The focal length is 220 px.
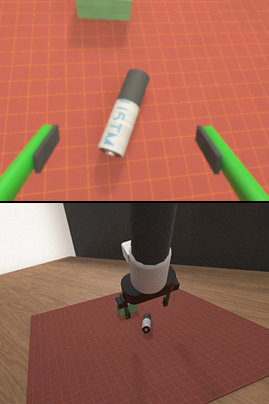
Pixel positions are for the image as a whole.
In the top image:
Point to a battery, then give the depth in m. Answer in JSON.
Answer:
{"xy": [124, 113], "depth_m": 0.154}

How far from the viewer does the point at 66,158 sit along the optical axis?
155 millimetres

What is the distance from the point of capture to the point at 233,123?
183mm

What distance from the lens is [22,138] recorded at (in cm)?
15.6

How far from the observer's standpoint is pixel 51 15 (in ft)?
0.669

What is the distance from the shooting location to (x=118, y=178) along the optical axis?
0.505ft

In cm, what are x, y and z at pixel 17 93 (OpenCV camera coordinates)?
(-8.9, -0.5, 16.9)

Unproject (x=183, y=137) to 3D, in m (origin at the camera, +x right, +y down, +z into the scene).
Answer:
(0.037, 0.029, 0.172)

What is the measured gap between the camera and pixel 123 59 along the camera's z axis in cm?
19.4

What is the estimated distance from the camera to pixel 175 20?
0.221 m

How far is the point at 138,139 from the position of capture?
0.167 m
